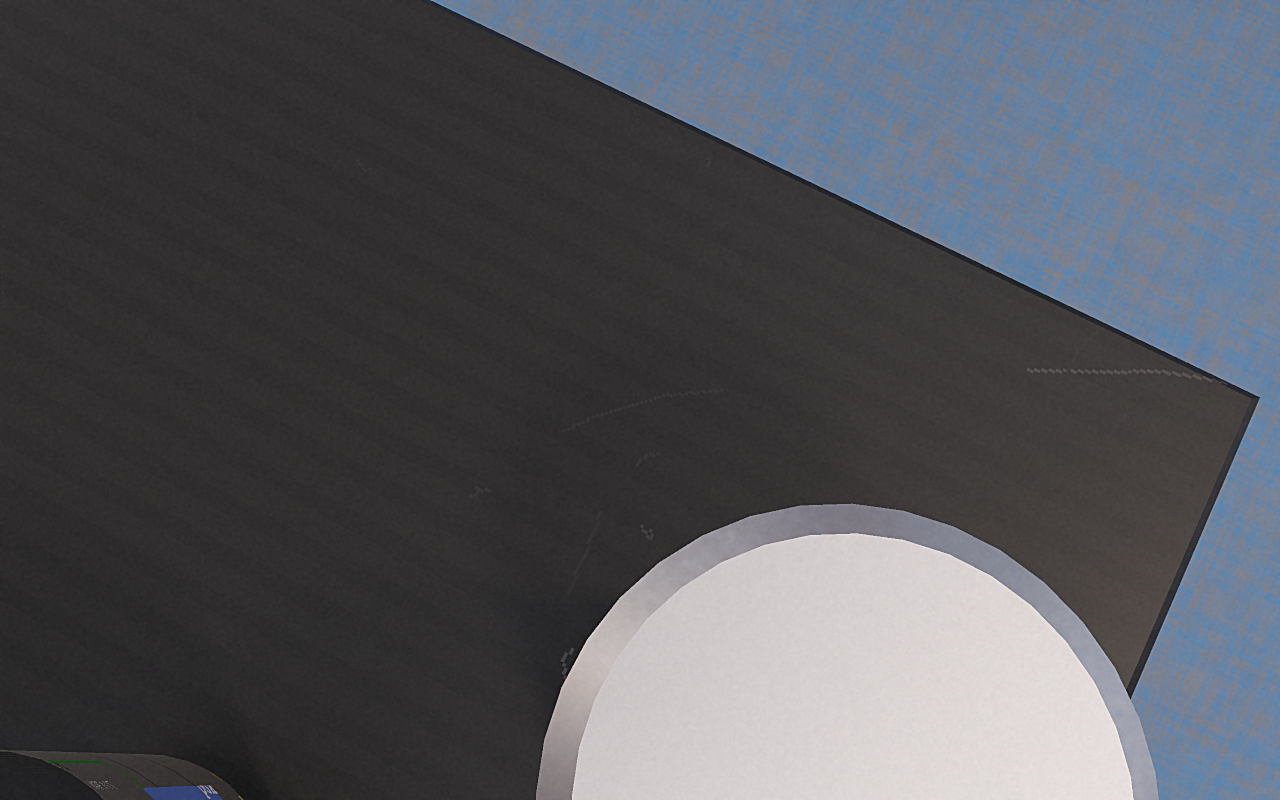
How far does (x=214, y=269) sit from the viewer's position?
0.288 metres

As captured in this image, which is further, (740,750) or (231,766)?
(231,766)

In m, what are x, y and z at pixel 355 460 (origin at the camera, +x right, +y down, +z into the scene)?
(-0.057, 0.012, 0.278)

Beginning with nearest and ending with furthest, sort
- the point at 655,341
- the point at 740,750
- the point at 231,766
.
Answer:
the point at 740,750 → the point at 231,766 → the point at 655,341

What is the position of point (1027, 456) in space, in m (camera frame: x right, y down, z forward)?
(0.077, 0.011, 0.277)

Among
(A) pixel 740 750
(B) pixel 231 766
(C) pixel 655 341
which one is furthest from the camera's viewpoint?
(C) pixel 655 341

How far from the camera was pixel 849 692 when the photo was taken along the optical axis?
146 millimetres

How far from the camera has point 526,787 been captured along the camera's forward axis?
261 mm

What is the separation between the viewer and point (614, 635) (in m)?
0.150

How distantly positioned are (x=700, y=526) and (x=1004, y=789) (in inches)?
5.27

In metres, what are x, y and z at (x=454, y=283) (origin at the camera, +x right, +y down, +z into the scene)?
(-0.038, -0.024, 0.287)

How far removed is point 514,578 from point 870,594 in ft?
0.436

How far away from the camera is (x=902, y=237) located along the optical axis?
289mm

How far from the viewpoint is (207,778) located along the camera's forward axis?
24.1 centimetres

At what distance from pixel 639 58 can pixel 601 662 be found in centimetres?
96.5

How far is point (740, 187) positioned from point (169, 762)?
0.157 meters

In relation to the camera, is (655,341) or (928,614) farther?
(655,341)

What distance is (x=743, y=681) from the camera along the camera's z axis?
5.77 inches

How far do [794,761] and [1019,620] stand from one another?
1.11 inches

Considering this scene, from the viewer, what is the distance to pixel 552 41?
1.073 m

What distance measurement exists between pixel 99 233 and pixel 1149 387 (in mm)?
218

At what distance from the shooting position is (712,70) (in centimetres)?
106.6
